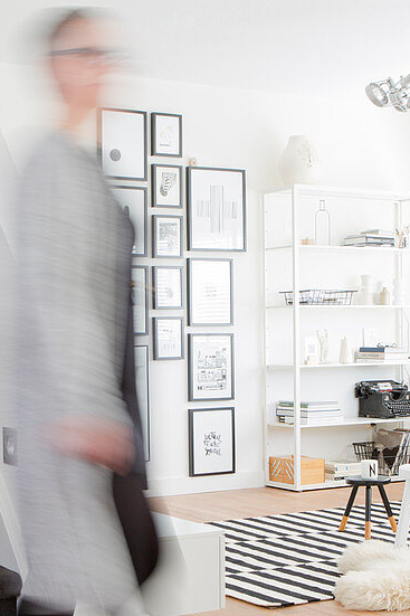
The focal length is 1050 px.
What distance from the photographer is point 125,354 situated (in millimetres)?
2101

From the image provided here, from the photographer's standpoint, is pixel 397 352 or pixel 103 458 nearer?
pixel 103 458

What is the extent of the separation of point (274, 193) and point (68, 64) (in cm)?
559

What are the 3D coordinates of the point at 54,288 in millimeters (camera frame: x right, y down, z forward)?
(-292, -37, 2024)

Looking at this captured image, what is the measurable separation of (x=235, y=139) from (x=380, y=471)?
117 inches

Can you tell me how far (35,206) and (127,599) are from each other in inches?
32.5

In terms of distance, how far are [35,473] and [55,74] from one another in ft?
2.71

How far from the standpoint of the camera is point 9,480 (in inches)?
108

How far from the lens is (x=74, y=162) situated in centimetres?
208

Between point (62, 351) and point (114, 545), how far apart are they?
0.41 metres

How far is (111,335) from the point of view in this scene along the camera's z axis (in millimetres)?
2069

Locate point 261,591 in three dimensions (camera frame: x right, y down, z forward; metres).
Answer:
(0.24, 1.17, 4.26)

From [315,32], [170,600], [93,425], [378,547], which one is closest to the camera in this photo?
[93,425]

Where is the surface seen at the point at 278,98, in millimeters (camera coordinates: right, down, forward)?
(528, -1507, 7865)

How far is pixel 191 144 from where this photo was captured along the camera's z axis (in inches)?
292

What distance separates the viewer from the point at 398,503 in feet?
21.8

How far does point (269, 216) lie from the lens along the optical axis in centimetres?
777

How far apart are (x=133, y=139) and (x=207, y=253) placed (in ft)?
3.08

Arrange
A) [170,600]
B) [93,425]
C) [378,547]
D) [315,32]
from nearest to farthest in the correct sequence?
1. [93,425]
2. [170,600]
3. [378,547]
4. [315,32]

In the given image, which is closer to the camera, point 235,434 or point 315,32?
point 315,32

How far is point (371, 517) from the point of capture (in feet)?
19.3

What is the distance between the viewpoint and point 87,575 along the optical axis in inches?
82.1

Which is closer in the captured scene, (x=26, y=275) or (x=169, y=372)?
(x=26, y=275)
